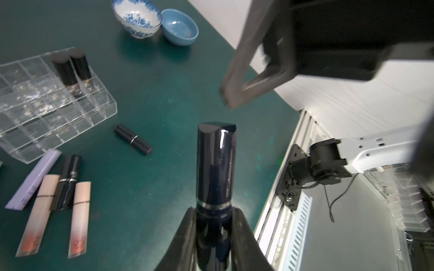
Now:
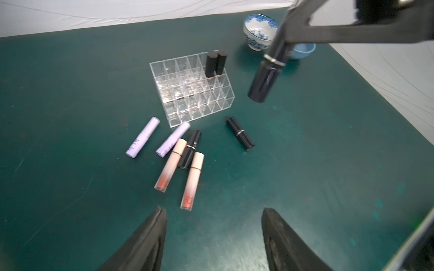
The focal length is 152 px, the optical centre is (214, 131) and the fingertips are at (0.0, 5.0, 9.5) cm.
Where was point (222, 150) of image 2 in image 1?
[117, 165]
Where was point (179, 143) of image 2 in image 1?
[47, 181]
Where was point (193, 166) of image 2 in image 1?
[77, 202]
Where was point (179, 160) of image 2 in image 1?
[52, 203]
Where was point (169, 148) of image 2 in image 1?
[30, 193]
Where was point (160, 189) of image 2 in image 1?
[27, 253]
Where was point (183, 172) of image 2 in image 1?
[64, 213]
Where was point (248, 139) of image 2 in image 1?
[144, 144]
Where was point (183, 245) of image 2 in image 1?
out of view
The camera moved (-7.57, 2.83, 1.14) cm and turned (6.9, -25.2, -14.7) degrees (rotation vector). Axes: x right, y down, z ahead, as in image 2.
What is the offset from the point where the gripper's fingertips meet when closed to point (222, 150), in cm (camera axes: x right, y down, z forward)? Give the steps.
Same point in image 1: (117, 165)
Lens distortion: small
Corrected for the turn = (117, 165) rotated by (-6.9, 25.2, 14.7) degrees = (186, 163)
Disparity in x = 186 - 222 = -36 px
Pixels from centre = 186 - 214 = -28 px
Depth = (focal length × move right - pixels from centre × move ahead) / disparity = (152 × (-7.57) - (-28) × 1.14) / (-36) = (-1150.64 - (-31.92)) / (-36) = -1118.72 / (-36) = 31.1 cm
Right of the camera ≈ 1.7 cm
Down from the camera ≈ 3.7 cm
Offset = (right, down, depth) - fingertips = (1.7, 3.7, 31.1) - (0.0, 5.0, 9.5) = (1.7, -1.3, 21.6) cm
If I closed now, would that point be between the fingertips? no
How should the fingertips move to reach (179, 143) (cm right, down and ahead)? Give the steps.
Same point in image 1: (47, 181)
Lens distortion: small
Corrected for the turn = (47, 181) rotated by (-6.9, 25.2, 14.7) degrees = (142, 158)
Disparity in x = 142 - 179 = -37 px
Pixels from centre = 142 - 214 = -72 px
Depth = (focal length × move right - pixels from centre × move ahead) / disparity = (152 × (-7.57) - (-72) × 1.14) / (-37) = (-1150.64 - (-82.08)) / (-37) = -1068.56 / (-37) = 28.9 cm
Right of the camera ≈ -6.6 cm
Down from the camera ≈ 2.1 cm
Offset = (right, down, depth) - fingertips = (-6.6, 2.1, 28.9) - (0.0, 5.0, 9.5) = (-6.6, -2.9, 19.4) cm
If I closed now, would that point be between the fingertips? no
